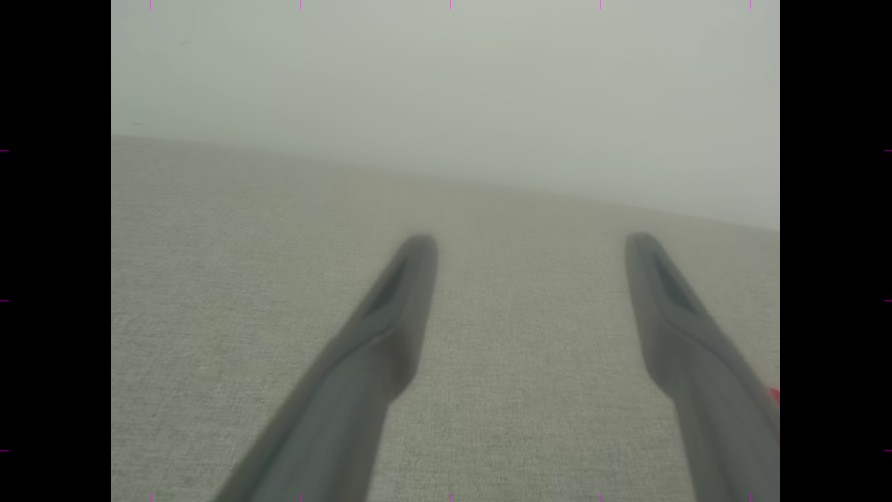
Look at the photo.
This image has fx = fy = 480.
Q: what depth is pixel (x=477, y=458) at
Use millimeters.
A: Approximately 234 millimetres.
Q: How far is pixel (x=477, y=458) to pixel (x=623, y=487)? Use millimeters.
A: Approximately 72 millimetres.
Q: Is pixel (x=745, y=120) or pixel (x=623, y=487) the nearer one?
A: Pixel (x=623, y=487).
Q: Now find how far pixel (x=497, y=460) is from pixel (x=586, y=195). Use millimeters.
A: Approximately 523 millimetres.
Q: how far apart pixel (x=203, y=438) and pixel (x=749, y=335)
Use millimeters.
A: Approximately 335 millimetres.
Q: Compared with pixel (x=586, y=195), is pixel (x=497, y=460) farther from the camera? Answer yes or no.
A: No.
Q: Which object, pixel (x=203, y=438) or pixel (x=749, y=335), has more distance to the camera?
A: Pixel (x=749, y=335).
